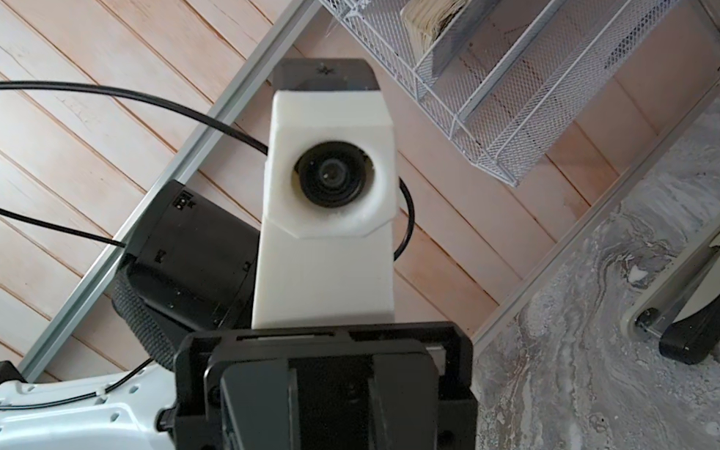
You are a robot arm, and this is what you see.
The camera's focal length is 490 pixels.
How much depth separates the spot at pixel (7, 75) from the spot at pixel (592, 210)?
[A] 8.8 centimetres
[B] 18.6 centimetres

A

Estimate the distance from the camera to the spot at pixel (685, 198).
[A] 53.5 centimetres
[B] 98.1 centimetres

A

Depth of the spot at pixel (578, 248) from the viewer?
[A] 90.6 centimetres
[B] 61.9 centimetres
[C] 42.3 centimetres
[D] 28.9 centimetres

B

From the camera, how far is the spot at pixel (702, 336)?
[A] 80.7 centimetres
[B] 40.8 centimetres

B

What's the spatial distance between the spot at pixel (523, 284) and the spot at pixel (7, 75)?
[A] 33.0 centimetres
[B] 47.1 centimetres
[C] 67.2 centimetres

C

Could you estimate how far the spot at pixel (523, 284) is from the camera?
[A] 14.4 centimetres
[B] 30.8 centimetres
[C] 65.9 centimetres

C

Depth to the spot at pixel (654, 214), please.
[A] 6.9 centimetres
[B] 55.8 centimetres
[C] 27.8 centimetres
[D] 13.9 centimetres

B

